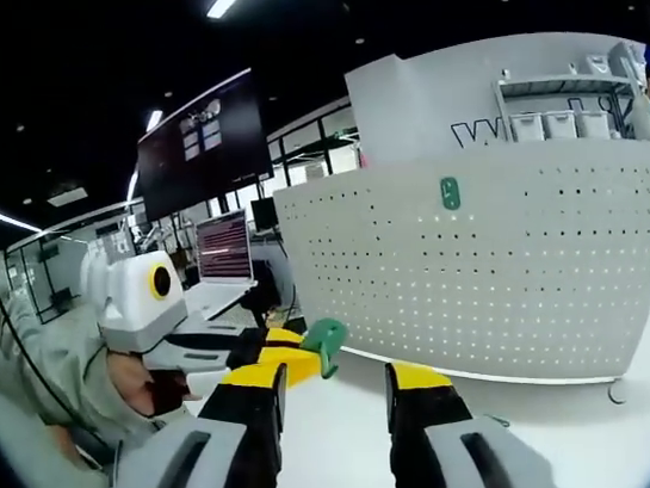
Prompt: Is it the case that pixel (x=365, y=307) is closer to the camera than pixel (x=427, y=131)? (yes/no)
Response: Yes.

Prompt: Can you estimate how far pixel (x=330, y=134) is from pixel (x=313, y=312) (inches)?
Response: As the crow flies, pixel (x=313, y=312) to pixel (x=330, y=134) is 151.3in.

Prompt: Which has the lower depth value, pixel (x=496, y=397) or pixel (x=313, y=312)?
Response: Checking pixel (x=496, y=397) against pixel (x=313, y=312), the one with less depth is pixel (x=496, y=397).

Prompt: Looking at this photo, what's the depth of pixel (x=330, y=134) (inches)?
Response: Measured from the camera, pixel (x=330, y=134) is 152.5in away.

